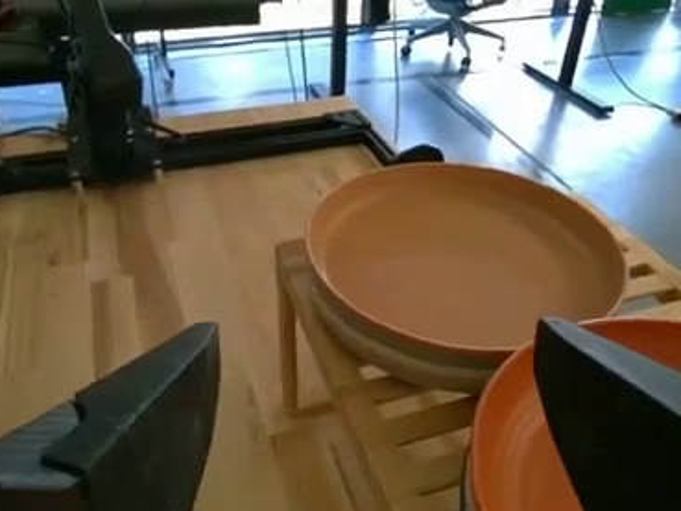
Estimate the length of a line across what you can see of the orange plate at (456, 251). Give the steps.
Real size ≈ 18.3 cm
Edges: (310, 259), (622, 259)
Size in pixels = 622 − 310 = 312 px
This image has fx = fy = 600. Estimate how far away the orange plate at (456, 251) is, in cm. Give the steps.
Depth = focal length × real size / size in pixels = 600 × 18.3 / 312 = 35.2 cm
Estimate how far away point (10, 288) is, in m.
0.632
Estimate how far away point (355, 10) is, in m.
3.276
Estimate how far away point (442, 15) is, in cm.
384.0
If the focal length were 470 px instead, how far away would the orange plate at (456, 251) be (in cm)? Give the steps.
Depth = focal length × real size / size in pixels = 470 × 18.3 / 312 = 27.6 cm
